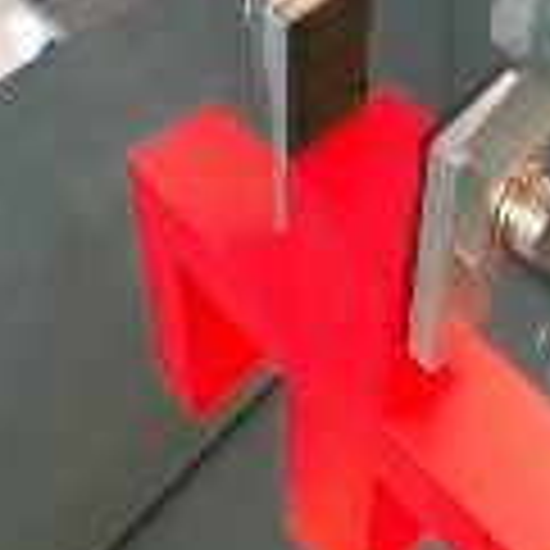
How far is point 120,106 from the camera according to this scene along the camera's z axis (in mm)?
465

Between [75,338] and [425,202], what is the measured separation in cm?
35.1

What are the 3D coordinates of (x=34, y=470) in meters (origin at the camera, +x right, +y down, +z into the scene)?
(-0.140, 0.086, 0.418)

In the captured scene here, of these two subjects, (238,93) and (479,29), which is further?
(479,29)

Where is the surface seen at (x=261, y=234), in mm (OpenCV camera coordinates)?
(-3, -7, 185)

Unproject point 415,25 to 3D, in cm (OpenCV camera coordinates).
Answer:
(11.5, -15.1, 59.3)

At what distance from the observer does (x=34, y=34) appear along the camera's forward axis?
0.667 metres

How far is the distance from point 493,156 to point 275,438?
15.25 inches

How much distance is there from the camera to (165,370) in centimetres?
24.2

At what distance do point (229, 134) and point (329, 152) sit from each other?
0.215 feet

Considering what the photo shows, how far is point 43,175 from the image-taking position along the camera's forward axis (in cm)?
43.7

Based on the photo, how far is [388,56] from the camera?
1.886ft

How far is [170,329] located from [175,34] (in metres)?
0.293

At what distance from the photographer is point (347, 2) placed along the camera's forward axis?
140mm

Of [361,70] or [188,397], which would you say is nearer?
[361,70]

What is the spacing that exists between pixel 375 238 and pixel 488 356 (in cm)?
4.5

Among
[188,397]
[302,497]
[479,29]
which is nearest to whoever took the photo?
[302,497]

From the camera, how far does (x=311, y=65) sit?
140 mm

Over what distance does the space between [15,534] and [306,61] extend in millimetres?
342

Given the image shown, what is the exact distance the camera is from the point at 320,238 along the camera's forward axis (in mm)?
146

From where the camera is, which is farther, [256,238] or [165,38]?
[165,38]

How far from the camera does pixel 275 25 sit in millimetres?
134

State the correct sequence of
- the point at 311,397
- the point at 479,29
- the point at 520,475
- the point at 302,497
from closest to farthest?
the point at 520,475 < the point at 311,397 < the point at 302,497 < the point at 479,29
